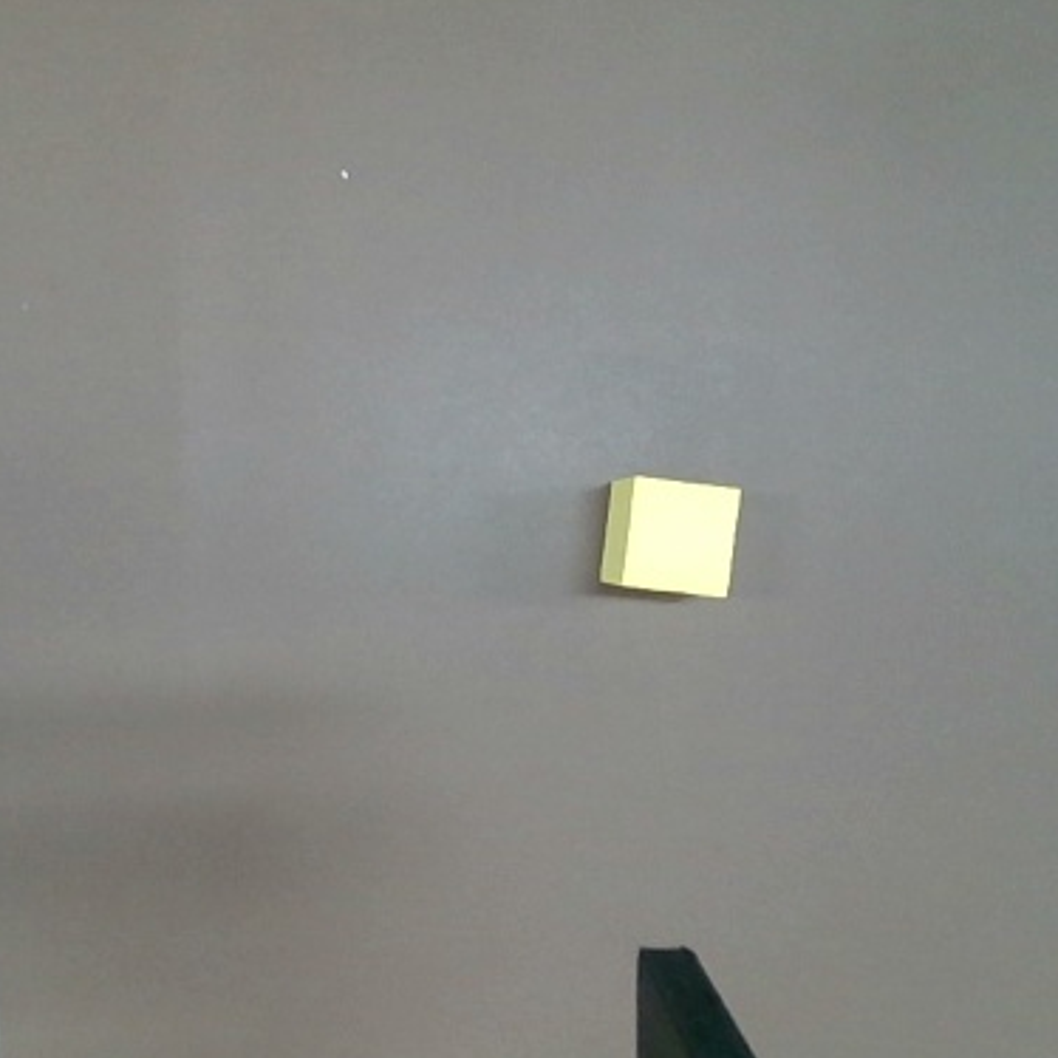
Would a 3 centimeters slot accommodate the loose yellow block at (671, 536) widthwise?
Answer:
no
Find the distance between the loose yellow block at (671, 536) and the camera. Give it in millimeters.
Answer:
607 millimeters
